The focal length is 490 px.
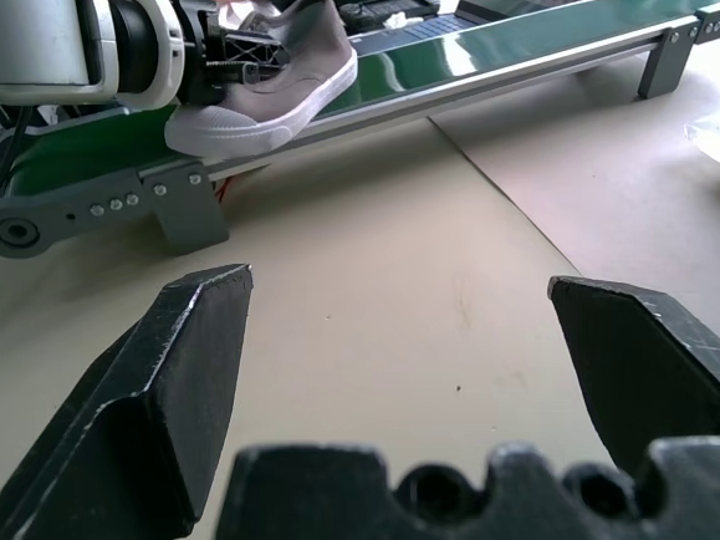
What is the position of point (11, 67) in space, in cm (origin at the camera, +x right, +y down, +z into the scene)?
(-14.4, -8.4, 20.3)

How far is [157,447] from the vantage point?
6.1 centimetres

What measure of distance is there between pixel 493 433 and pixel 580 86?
1.288 ft

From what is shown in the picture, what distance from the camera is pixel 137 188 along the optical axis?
302 millimetres

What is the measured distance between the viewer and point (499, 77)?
0.384 metres

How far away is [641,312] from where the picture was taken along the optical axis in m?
0.073

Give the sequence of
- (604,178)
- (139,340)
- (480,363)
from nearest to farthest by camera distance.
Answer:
(139,340)
(480,363)
(604,178)

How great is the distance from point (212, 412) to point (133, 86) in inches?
9.32

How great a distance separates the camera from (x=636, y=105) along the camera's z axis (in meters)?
0.450

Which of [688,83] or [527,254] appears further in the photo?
[688,83]

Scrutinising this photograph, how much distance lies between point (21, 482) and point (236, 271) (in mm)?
49

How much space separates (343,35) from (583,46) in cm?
20.6

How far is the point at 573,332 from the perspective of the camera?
96 mm

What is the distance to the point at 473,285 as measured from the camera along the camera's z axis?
31.6 cm

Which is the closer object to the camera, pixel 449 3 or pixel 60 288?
pixel 60 288

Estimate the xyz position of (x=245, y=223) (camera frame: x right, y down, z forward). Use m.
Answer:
(-0.087, -0.035, 0.377)

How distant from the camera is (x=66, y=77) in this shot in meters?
0.218
